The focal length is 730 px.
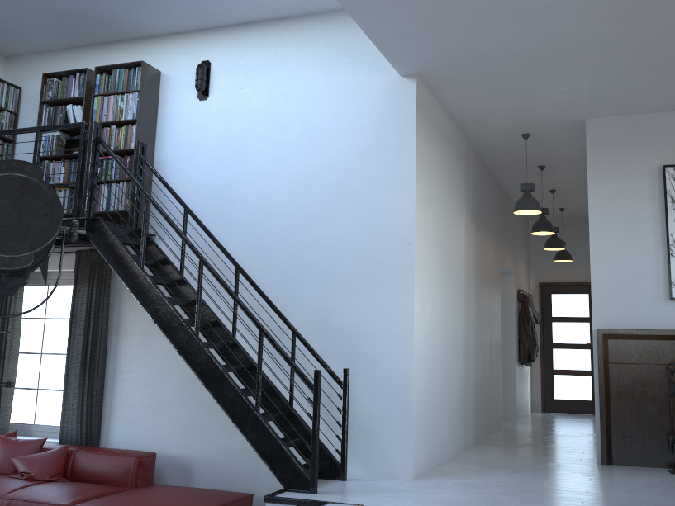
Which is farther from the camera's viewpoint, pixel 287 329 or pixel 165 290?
pixel 165 290

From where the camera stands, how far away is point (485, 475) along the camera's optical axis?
6.02 m

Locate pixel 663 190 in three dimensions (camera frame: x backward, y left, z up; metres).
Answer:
(-6.81, -3.10, 0.59)

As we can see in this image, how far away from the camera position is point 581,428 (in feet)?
32.2

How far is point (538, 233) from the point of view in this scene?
914 cm

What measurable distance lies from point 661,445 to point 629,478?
79 cm

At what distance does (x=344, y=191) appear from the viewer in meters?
6.29

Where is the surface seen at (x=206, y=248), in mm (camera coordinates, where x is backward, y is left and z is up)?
(-6720, 1184, 48)

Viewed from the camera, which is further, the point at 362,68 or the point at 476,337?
the point at 476,337

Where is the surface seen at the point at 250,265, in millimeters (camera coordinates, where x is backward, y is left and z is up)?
(-6528, 765, -107)

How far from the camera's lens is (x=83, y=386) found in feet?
22.6

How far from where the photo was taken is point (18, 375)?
24.6ft

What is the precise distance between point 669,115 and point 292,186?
12.1 ft

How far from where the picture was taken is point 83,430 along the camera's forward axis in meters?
6.86

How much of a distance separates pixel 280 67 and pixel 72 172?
6.70 ft

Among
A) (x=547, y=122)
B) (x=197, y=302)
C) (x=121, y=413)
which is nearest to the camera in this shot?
(x=197, y=302)

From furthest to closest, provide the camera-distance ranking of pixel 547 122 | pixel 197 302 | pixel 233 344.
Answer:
pixel 547 122
pixel 233 344
pixel 197 302

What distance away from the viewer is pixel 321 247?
6295 millimetres

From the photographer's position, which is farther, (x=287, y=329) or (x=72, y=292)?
(x=72, y=292)

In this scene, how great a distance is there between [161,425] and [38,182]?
4.60m

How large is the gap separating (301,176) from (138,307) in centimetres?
198

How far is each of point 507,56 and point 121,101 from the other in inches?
143

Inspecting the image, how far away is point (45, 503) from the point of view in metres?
5.63
